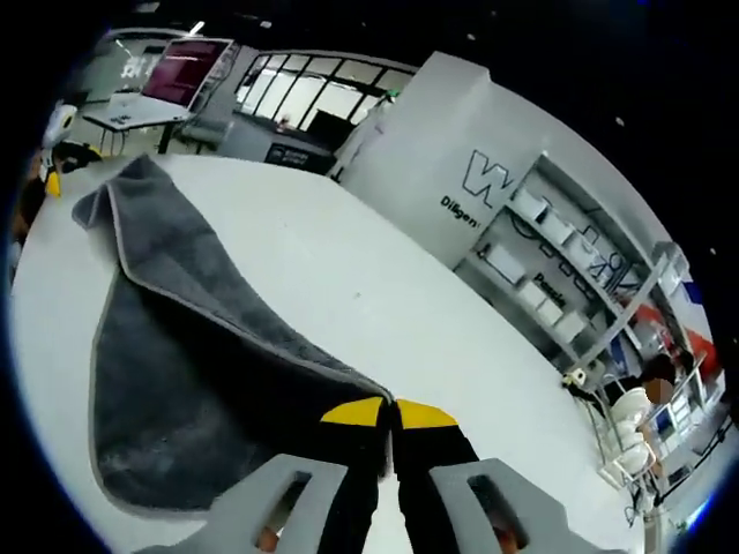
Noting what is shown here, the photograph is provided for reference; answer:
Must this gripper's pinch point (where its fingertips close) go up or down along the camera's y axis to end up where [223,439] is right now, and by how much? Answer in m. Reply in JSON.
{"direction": "down", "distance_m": 0.067}

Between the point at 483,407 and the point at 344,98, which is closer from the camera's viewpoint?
the point at 483,407

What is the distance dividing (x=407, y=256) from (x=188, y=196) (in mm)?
636

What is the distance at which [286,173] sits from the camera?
2.655ft

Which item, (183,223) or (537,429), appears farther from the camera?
(537,429)

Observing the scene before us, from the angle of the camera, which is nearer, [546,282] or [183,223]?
[183,223]

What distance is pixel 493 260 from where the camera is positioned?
6.873ft

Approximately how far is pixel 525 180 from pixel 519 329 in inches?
61.32

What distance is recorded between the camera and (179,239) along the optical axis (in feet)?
0.820

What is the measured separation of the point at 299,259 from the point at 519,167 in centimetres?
255.5

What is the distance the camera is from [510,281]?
2.072m

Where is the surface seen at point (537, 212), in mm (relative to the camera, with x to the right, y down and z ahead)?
(1323, -643, 1725)

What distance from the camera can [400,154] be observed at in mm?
2433

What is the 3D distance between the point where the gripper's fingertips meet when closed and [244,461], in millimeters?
146

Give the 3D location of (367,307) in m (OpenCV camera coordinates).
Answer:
(-0.027, 0.035, 0.425)

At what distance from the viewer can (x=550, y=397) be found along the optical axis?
0.552 m

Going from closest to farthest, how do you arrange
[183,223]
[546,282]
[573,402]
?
[183,223] → [573,402] → [546,282]

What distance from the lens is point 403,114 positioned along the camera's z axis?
88.61 inches

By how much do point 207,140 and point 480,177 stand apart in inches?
122.07

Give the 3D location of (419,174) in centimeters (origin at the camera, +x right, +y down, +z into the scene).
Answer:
(40.2, -124.5, 246.8)

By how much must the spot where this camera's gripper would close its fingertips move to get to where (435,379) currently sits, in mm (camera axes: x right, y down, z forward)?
(74, 93, 242)

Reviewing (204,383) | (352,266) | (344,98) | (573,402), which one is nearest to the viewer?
(204,383)

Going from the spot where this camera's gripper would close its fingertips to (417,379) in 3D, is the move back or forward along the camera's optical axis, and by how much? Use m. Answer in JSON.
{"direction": "forward", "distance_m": 0.219}

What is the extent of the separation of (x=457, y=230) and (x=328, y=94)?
343.9 centimetres

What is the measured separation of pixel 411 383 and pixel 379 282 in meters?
0.250

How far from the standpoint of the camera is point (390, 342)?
0.384 metres

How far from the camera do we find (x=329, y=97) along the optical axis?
10.707 feet
